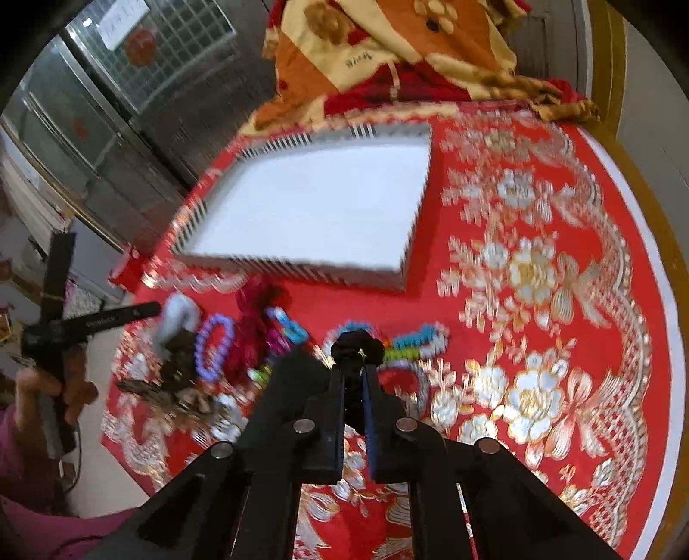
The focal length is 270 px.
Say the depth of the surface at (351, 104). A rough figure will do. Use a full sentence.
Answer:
The range from the camera to the surface at (351, 104) is 39 cm.
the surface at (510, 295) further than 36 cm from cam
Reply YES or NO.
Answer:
NO
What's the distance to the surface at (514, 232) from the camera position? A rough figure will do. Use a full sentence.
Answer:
From the viewpoint of this photo, the surface at (514, 232) is 21 cm away.
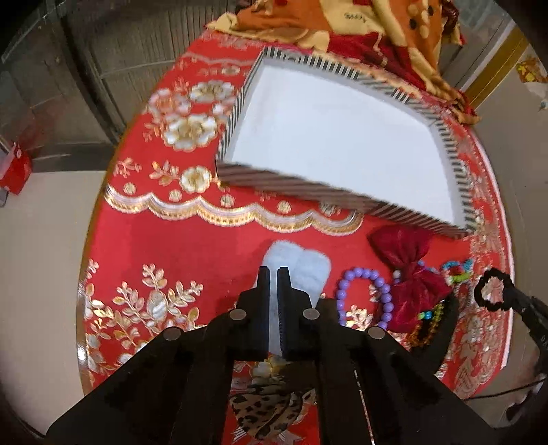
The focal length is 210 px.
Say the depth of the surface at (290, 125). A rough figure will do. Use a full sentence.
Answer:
The range from the camera to the surface at (290, 125) is 22 cm.
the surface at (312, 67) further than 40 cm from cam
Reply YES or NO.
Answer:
NO
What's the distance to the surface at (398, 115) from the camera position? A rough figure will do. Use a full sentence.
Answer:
From the viewpoint of this photo, the surface at (398, 115) is 27 cm away.
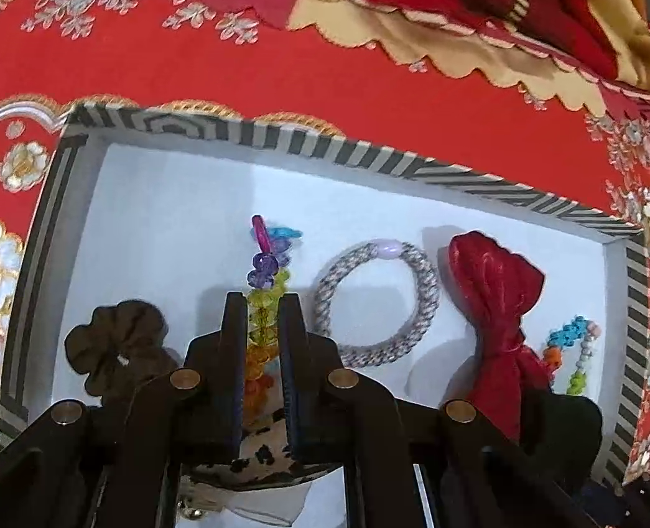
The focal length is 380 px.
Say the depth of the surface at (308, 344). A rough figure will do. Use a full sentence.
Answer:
The range from the camera to the surface at (308, 344) is 10 cm.
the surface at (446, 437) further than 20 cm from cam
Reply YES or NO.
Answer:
NO
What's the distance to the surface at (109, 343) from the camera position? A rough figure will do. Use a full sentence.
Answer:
From the viewpoint of this photo, the surface at (109, 343) is 13 cm away.
